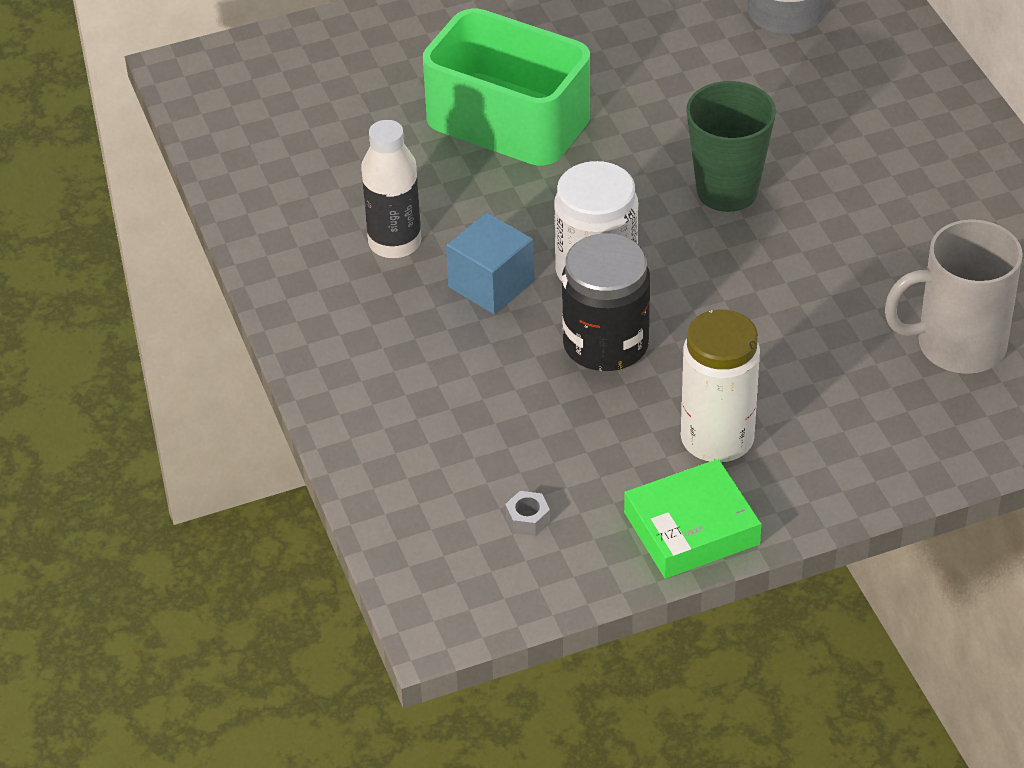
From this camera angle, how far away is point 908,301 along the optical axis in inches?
91.58

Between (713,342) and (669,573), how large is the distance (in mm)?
190

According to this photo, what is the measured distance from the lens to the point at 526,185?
244.1cm

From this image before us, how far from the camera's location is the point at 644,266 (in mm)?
2218

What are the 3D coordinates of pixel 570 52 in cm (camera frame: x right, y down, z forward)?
(5.5, -31.1, 246.6)

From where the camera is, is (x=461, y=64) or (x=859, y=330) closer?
(x=859, y=330)

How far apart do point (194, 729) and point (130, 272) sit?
1.845 ft

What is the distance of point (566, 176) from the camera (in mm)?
2295

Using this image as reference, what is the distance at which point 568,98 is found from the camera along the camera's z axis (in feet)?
7.976

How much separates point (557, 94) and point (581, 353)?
28.1 centimetres

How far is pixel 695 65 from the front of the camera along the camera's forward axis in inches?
100.44

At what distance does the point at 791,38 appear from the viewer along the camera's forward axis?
2.575 meters

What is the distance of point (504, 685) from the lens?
10.519ft

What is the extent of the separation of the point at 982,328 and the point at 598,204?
344 millimetres

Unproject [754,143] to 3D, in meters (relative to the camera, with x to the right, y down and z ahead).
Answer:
(0.216, -0.214, 2.341)

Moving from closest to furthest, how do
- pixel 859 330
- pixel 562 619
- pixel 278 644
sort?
1. pixel 562 619
2. pixel 859 330
3. pixel 278 644

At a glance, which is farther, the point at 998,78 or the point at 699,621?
the point at 699,621
